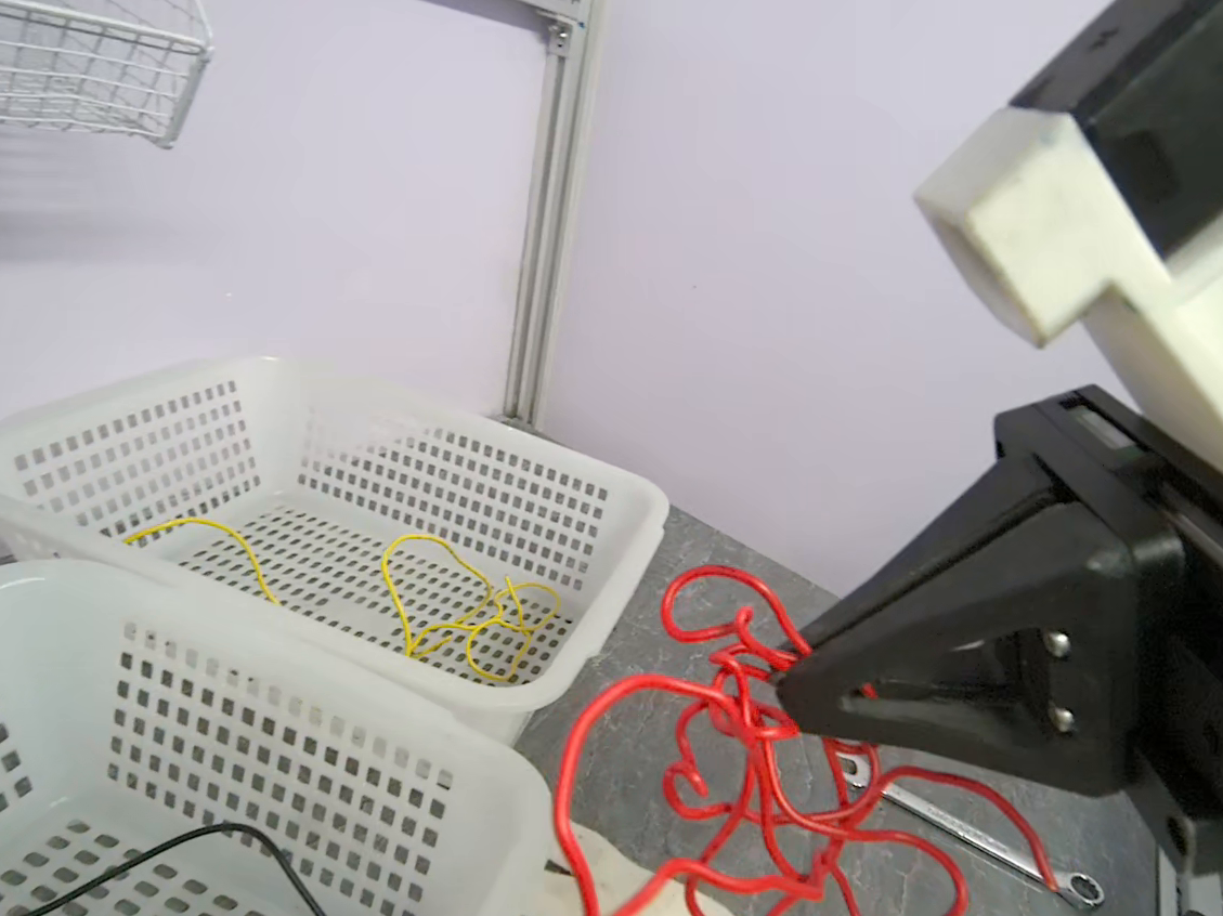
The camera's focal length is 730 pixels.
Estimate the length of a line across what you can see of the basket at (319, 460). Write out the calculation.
Actual span ≈ 35.4 cm
Edges: (44, 408), (613, 624)
Span in the image = sqrt((613 - 44)^2 + (624 - 408)^2) = 609 px
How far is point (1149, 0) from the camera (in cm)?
11.4
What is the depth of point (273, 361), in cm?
55.9
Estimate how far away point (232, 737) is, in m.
0.32
